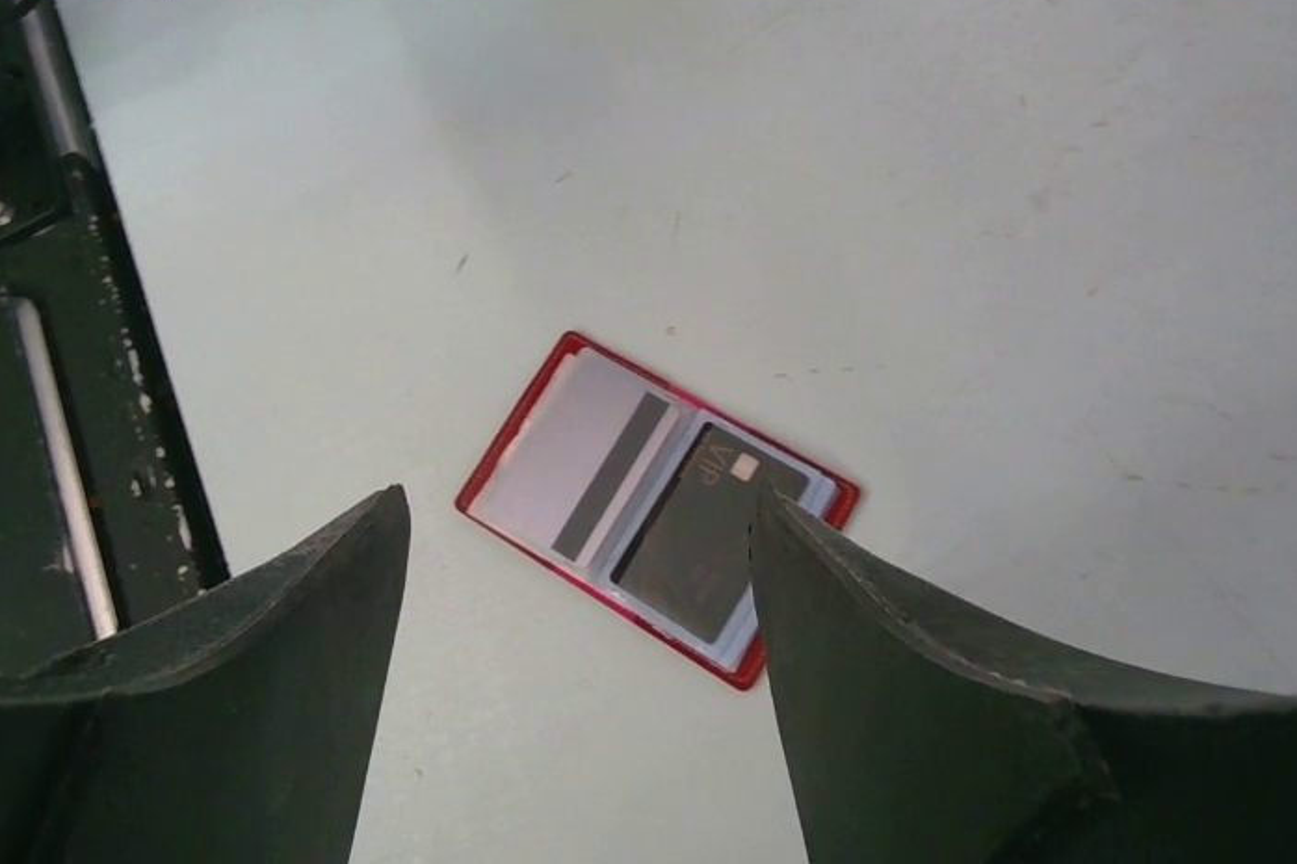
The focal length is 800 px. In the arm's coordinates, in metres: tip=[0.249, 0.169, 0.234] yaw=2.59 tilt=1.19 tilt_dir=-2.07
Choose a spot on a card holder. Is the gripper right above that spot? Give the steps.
Card holder: at (517, 418)
Going straight down, the gripper lands at: (645, 595)
Offset right in the picture: about -0.059 m
Offset up in the picture: about 0.085 m
Picture right, in the arm's axes = (cos(yaw), sin(yaw)) = (cos(2.59), sin(2.59)) = (-0.852, 0.524)
Picture up, in the arm's axes = (-sin(yaw), cos(yaw)) = (-0.524, -0.852)
Move = offset right * picture right + offset up * picture up = -0.059 * (-0.852, 0.524) + 0.085 * (-0.524, -0.852) = (0.006, -0.103) m
Goal = tip + move = (0.249, 0.169) + (0.006, -0.103) = (0.255, 0.066) m
Distance to move = sqrt(0.006^2 + (-0.103)^2) = 0.103 m
Lined up (within 0.02 m)? 0.103 >= 0.02, so no
